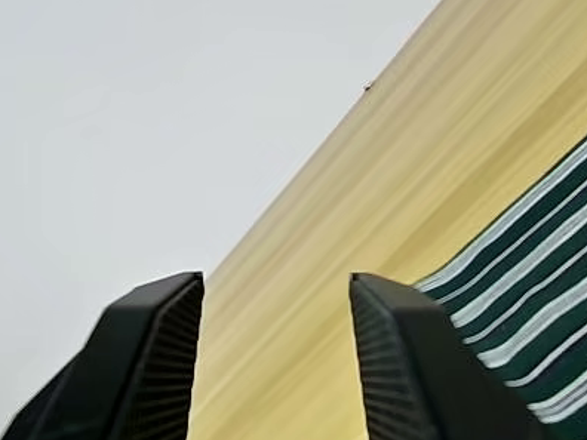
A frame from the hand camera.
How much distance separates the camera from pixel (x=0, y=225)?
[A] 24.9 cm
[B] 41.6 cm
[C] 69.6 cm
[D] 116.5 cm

C

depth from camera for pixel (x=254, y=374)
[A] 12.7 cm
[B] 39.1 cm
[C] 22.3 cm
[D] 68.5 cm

B

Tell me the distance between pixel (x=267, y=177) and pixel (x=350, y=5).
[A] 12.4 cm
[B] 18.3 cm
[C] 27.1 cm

C

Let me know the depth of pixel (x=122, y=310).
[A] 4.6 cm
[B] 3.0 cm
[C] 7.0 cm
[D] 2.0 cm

C

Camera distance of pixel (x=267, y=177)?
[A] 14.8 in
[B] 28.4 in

B

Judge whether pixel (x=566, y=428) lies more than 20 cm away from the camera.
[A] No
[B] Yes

A

